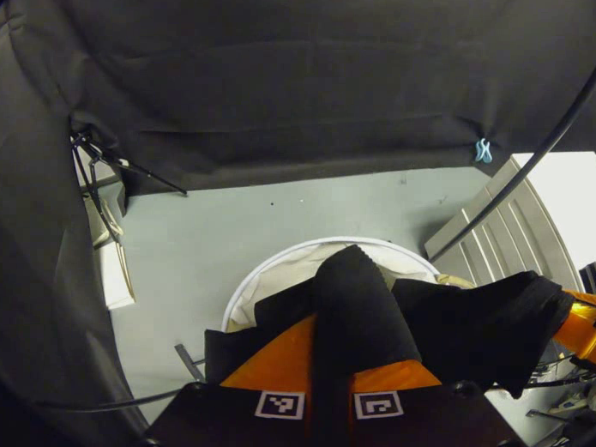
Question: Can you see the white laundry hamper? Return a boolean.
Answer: true

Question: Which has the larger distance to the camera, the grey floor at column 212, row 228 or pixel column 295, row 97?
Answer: the grey floor at column 212, row 228

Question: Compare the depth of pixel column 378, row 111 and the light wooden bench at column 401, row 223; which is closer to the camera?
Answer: no light wooden bench in this image

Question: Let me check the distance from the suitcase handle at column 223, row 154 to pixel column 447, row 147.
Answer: not visible

